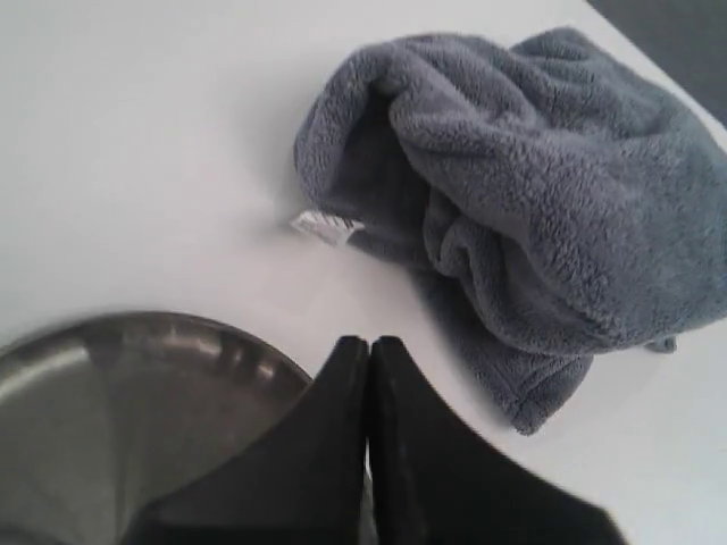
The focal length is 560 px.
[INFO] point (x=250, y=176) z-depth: 37.5 centimetres
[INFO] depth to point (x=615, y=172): 24.7 centimetres
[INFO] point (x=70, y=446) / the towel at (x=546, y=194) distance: 27.2 centimetres
